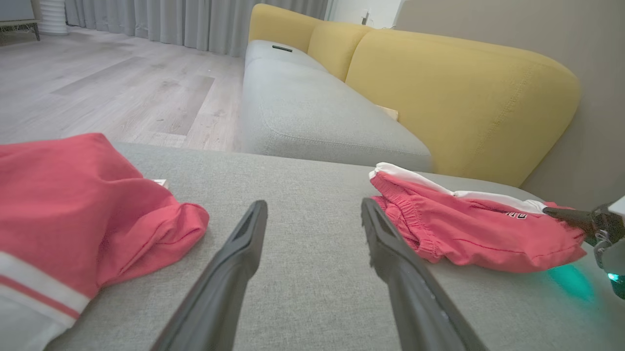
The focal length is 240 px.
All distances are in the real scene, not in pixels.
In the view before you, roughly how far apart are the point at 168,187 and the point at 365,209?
9.48 inches

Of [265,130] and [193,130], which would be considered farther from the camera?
[193,130]

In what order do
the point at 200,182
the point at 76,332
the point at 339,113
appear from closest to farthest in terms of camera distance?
the point at 76,332 < the point at 200,182 < the point at 339,113

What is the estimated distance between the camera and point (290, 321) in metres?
0.17

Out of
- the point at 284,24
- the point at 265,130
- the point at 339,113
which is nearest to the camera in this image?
the point at 265,130

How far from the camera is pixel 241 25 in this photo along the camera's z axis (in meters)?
3.01

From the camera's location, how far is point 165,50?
253.0 cm

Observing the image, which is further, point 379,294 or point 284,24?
point 284,24

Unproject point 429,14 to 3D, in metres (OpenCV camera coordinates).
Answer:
(0.660, -0.973, 1.307)

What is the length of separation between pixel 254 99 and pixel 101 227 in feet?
2.41

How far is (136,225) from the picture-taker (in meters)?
0.17

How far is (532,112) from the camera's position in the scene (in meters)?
0.61

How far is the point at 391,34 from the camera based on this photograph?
120.0cm

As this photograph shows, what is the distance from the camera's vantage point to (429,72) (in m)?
0.86

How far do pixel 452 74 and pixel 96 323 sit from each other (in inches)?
38.26

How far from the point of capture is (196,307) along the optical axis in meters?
0.06

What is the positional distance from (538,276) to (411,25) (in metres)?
1.65

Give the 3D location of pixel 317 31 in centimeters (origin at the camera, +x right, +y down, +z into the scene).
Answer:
(4.7, -148.6, 226.2)

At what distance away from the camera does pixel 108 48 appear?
2.07 m

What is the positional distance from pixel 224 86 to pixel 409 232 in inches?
80.82

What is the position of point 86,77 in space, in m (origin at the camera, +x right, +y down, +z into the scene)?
(-1.395, -0.672, 1.399)

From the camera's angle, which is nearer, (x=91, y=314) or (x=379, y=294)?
(x=91, y=314)

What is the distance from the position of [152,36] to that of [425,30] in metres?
3.17
